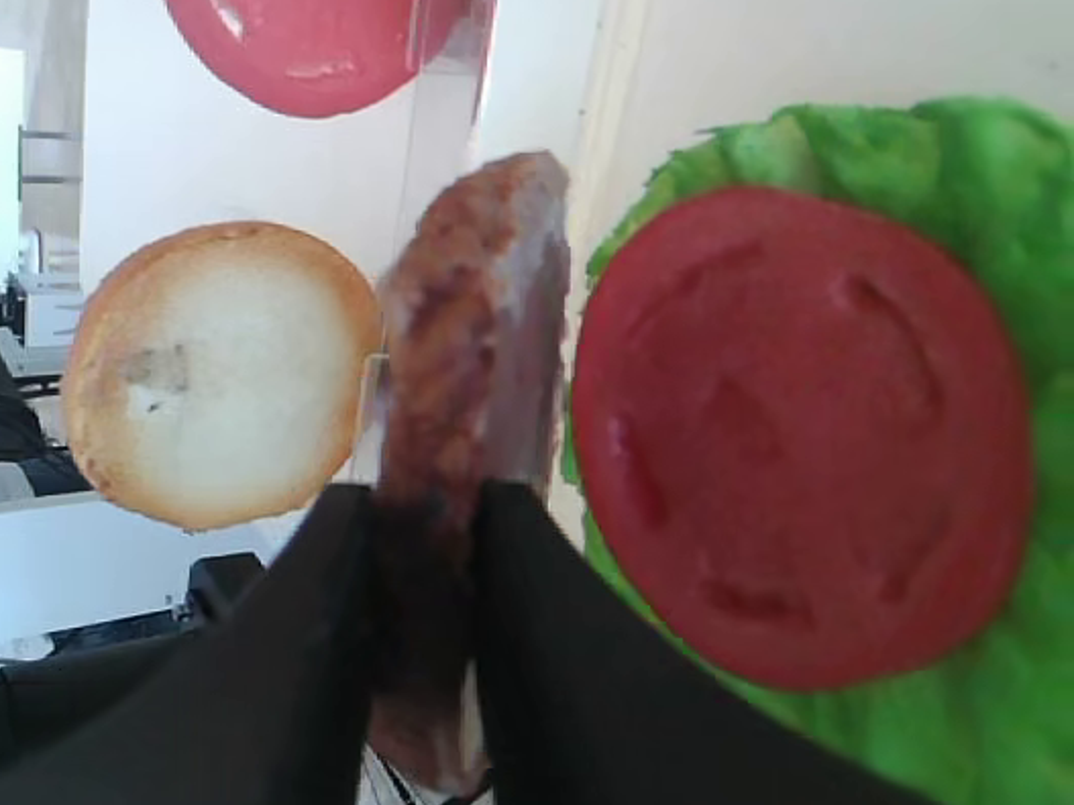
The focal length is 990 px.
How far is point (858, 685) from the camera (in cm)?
15.4
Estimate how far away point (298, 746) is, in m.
0.066
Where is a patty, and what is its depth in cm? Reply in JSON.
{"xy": [473, 335], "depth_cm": 10.9}
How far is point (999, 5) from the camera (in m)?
0.155
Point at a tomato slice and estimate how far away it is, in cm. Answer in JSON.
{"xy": [797, 461], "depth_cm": 15.5}
